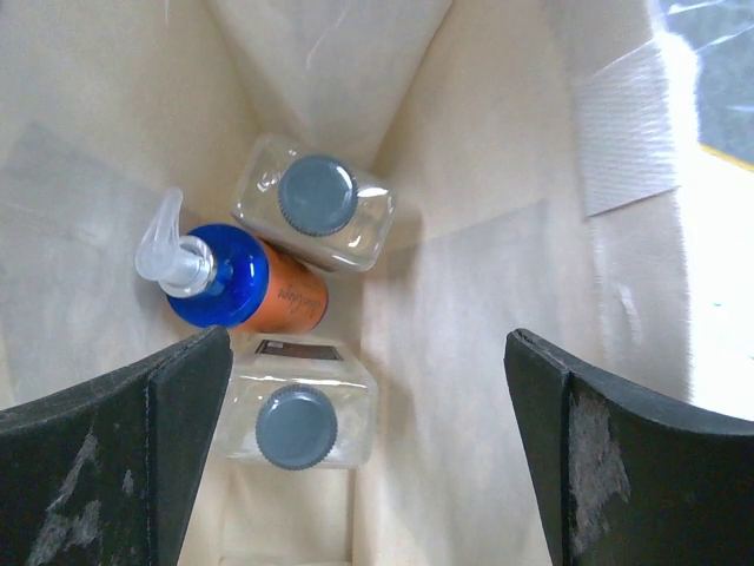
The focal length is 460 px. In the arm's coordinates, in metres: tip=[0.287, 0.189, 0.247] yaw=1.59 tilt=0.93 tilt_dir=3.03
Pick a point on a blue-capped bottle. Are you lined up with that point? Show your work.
Blue-capped bottle: pixel (312, 205)
Spot straight below the gripper: (331, 310)
Gap right in the picture: about -0.019 m
Gap up in the picture: about 0.050 m
Picture right, in the arm's axes = (cos(yaw), sin(yaw)) = (cos(1.59), sin(1.59)) = (-0.019, 1.000)
Picture up, in the arm's axes = (-sin(yaw), cos(yaw)) = (-1.000, -0.019)
Move = gap right * picture right + gap up * picture up = -0.019 * (-0.019, 1.000) + 0.050 * (-1.000, -0.019) = (-0.050, -0.020) m
New position = tip + move = (0.287, 0.189) + (-0.050, -0.020) = (0.237, 0.169) m
Distance to move = sqrt((-0.050)^2 + (-0.020)^2) = 0.054 m
Lined up (within 0.02 m)? 0.054 >= 0.02, so no
